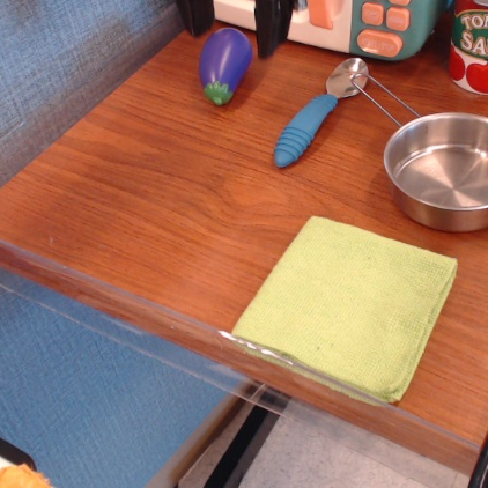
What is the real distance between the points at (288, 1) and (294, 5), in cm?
0.4
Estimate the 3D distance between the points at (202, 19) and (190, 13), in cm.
1.8
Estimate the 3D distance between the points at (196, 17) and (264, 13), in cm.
6.2
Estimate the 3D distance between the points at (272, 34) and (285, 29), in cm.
2.5
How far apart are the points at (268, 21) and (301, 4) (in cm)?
2.3
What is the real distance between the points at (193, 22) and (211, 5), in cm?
2.3
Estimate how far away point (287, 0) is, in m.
0.44
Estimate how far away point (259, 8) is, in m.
0.44
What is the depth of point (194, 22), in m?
0.48
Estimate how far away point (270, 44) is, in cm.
46.1
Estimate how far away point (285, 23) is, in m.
0.47
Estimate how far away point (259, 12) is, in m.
0.45
